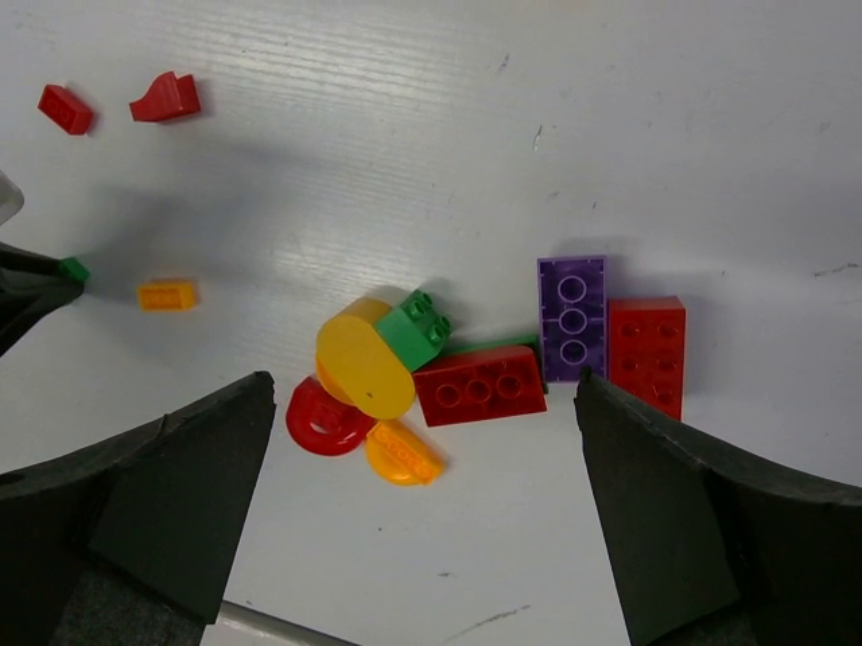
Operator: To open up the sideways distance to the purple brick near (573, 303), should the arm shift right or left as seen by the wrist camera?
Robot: left
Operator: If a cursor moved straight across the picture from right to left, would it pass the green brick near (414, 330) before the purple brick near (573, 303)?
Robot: no
